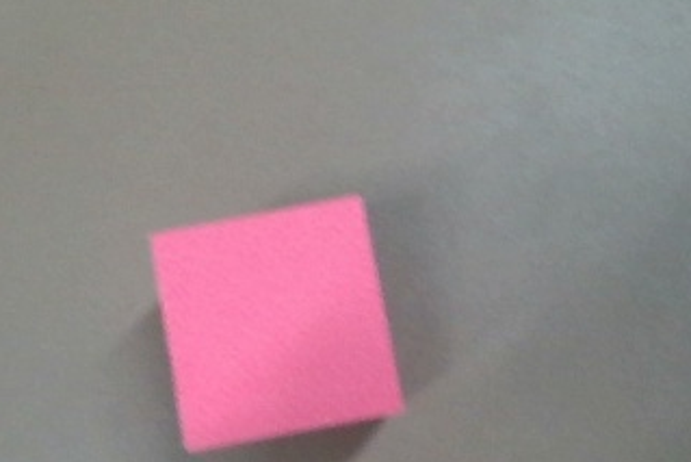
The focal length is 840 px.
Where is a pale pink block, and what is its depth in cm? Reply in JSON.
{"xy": [278, 337], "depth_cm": 22.1}
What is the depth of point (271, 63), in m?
0.299
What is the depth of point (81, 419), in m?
0.282
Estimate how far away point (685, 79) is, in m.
0.293
